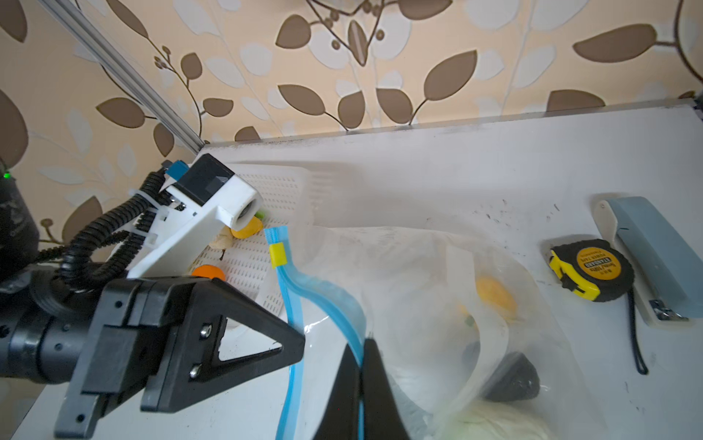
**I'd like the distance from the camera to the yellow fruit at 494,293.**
~33.2cm

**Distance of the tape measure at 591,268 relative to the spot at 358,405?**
~36.1cm

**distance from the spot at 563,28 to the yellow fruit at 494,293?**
~41.3cm

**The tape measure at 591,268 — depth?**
~29.8cm

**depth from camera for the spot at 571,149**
~42.8cm

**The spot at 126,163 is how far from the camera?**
~63.8cm

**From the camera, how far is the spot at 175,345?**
~14.2cm

